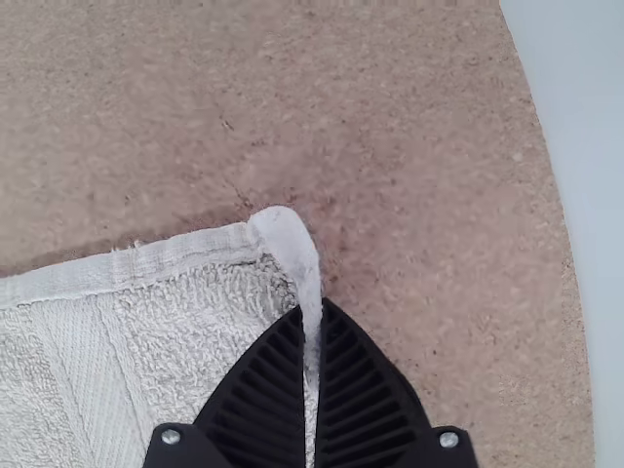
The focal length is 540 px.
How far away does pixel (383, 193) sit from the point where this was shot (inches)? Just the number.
5.2
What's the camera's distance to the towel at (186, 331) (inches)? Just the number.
5.3
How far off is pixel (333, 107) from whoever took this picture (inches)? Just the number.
5.2
